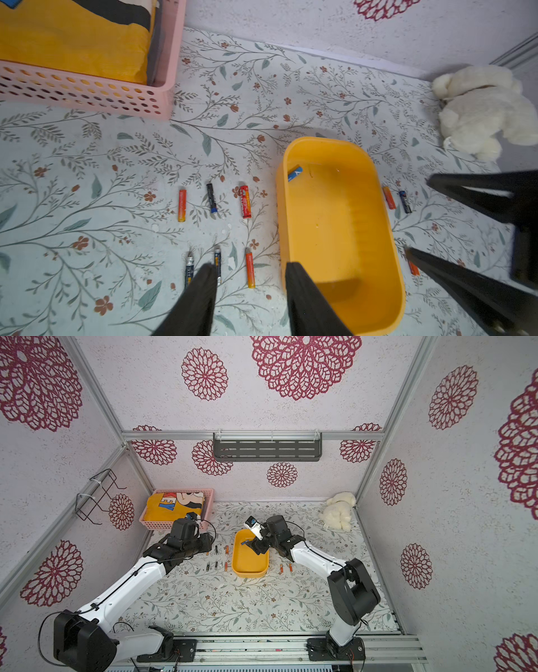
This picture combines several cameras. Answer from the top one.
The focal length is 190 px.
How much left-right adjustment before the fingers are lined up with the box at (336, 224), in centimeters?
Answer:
13.8 centimeters right
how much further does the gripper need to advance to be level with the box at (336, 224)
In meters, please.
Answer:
~0.184 meters
